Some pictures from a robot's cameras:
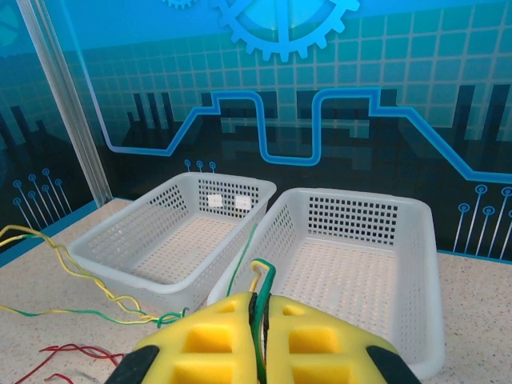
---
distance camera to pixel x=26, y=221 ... 78.1 centimetres.
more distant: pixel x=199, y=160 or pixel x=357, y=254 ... Pixel x=199, y=160.
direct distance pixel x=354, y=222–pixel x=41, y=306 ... 59.2 centimetres.
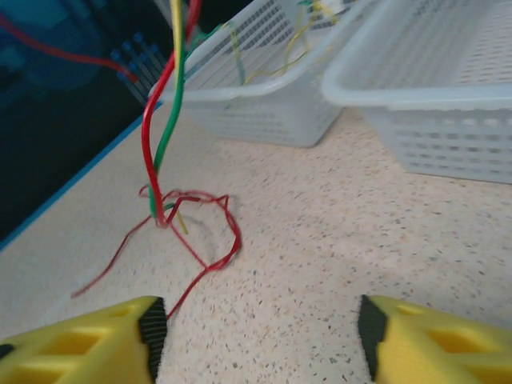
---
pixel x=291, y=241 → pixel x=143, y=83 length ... 65.8 centimetres.
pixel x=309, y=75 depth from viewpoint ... 27.1 centimetres.
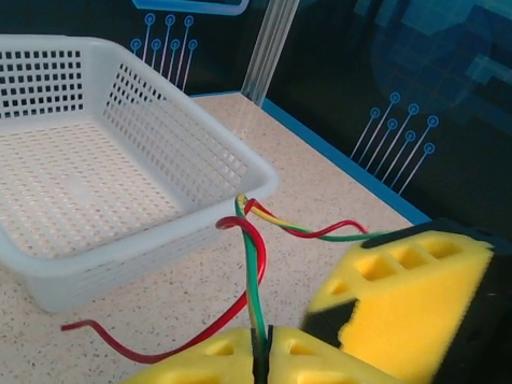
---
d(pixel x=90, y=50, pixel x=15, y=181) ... 20.4 centimetres.
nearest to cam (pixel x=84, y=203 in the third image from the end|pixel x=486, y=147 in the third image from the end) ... Pixel x=486, y=147 in the third image from the end.
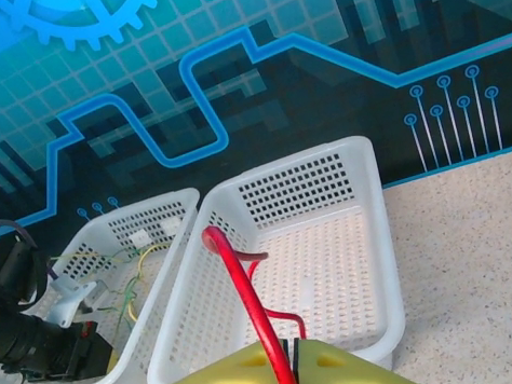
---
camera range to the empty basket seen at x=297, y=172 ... 62.3 centimetres.
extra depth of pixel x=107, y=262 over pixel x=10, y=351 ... 32.3 centimetres.
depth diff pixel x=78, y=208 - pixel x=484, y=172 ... 23.2 centimetres.
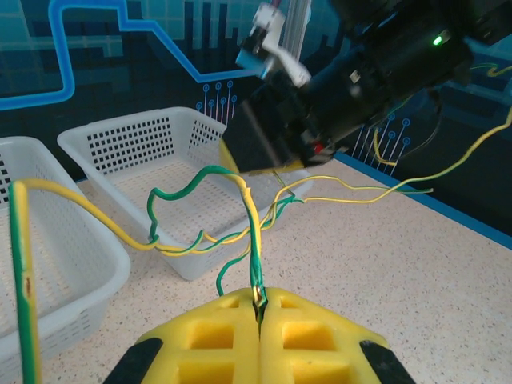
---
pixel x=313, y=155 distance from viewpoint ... 24.8 centimetres.
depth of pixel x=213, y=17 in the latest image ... 63.3 centimetres.
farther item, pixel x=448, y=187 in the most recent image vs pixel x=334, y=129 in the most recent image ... Pixel x=448, y=187 in the most recent image.
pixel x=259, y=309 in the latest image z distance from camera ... 7.7 centimetres.
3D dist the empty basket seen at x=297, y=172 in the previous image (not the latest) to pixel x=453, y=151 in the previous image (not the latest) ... 23.3 centimetres.
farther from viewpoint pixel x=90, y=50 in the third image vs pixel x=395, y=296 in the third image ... Pixel x=90, y=50 in the third image.
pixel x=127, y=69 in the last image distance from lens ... 55.7 centimetres.
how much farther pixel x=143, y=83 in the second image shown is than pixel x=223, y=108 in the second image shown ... 41.1 centimetres.
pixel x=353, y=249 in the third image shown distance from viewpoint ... 13.7 centimetres.
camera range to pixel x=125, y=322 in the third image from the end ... 36.2 centimetres.
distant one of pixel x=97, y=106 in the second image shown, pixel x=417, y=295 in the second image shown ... Pixel x=97, y=106 in the second image shown.
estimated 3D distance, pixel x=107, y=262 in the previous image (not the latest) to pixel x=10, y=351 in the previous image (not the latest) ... 32.6 centimetres.
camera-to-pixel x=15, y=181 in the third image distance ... 44.6 centimetres.
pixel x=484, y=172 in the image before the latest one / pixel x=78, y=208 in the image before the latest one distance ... 68.0 centimetres.
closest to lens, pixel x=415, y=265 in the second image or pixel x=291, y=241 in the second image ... Pixel x=415, y=265 in the second image.
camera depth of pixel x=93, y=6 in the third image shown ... 55.6 centimetres.
